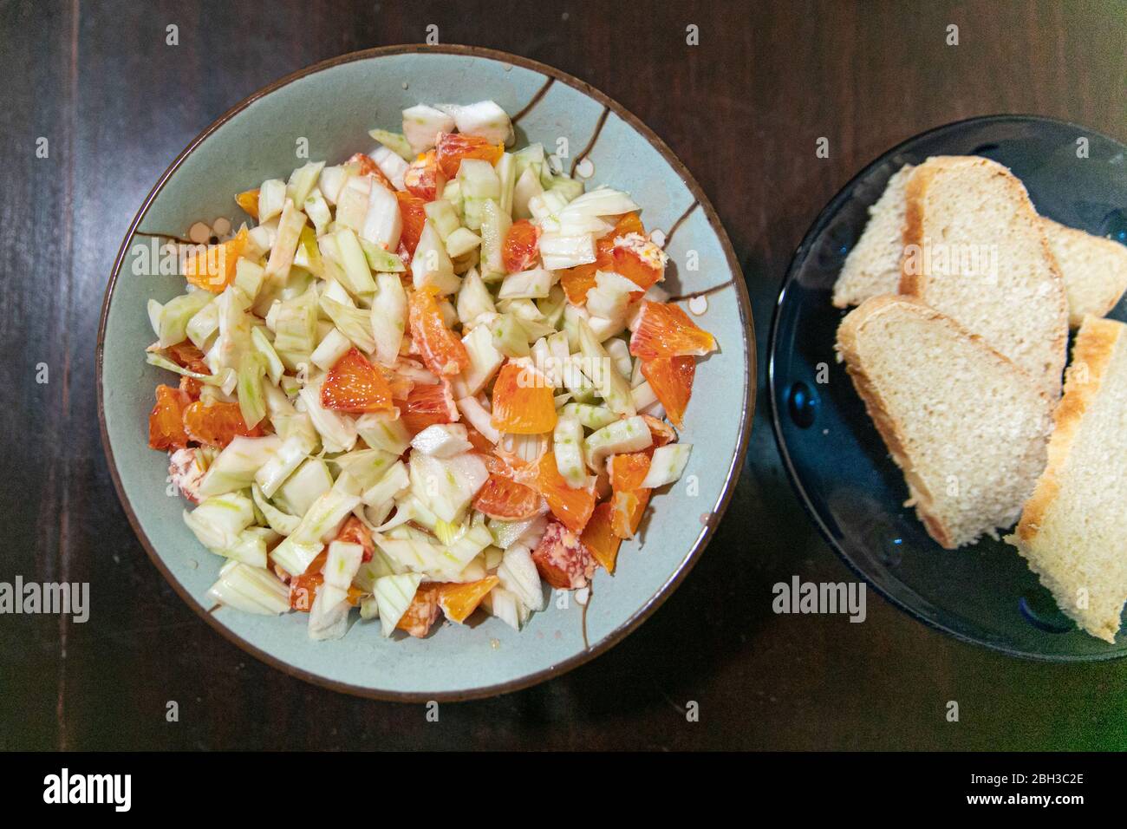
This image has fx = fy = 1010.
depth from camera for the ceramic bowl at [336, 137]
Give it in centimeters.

36.2 cm

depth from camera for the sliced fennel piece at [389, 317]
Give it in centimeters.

33.7 cm

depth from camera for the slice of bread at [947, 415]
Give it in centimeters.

37.6 cm

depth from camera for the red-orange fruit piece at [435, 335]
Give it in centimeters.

33.3 cm

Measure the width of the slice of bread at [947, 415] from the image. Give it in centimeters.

5.6 cm

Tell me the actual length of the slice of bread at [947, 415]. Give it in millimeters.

98 mm

